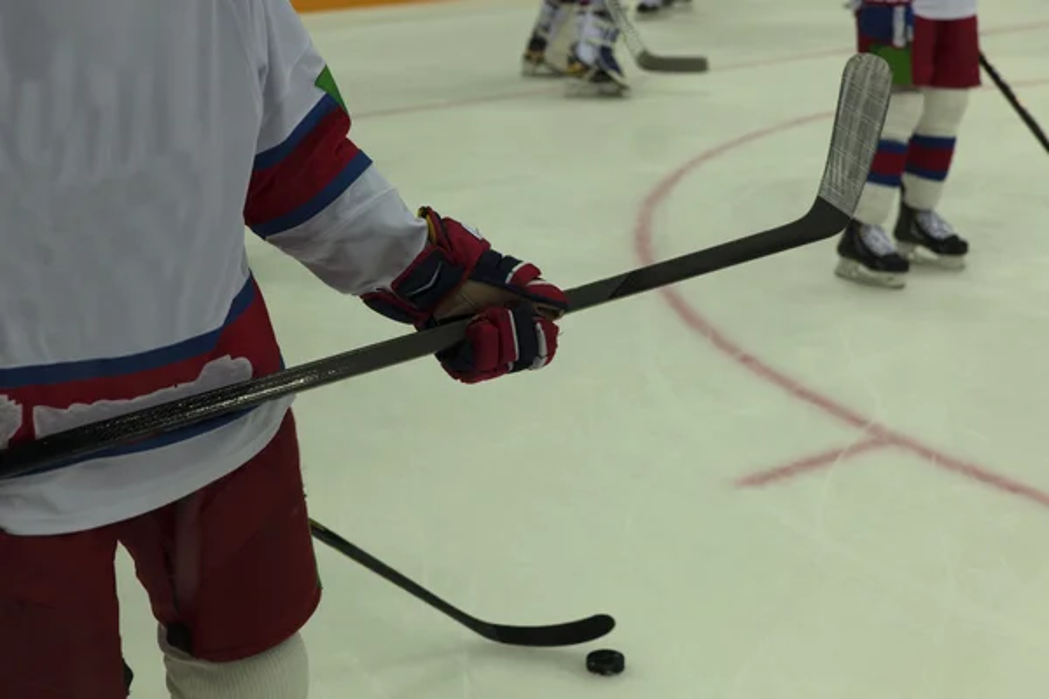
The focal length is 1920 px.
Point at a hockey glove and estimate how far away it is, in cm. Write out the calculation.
Pixel: (478, 297)
Endpoints: (411, 264), (556, 350)
Size in pixels = √((556 - 411)² + (350 - 264)²) = 169 px
True size ≈ 28.2 cm
Depth = focal length · true size / size in pixels = 1920 · 28.2 / 169 = 320.4 cm
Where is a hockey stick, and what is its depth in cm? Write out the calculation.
Pixel: (467, 621)
Endpoints: (310, 530), (597, 638)
Size in pixels = √((597 - 310)² + (638 - 530)²) = 307 px
True size ≈ 62.5 cm
Depth = focal length · true size / size in pixels = 1920 · 62.5 / 307 = 390.9 cm
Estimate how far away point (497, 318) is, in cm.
320.0
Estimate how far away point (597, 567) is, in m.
4.131
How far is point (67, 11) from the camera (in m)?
2.851
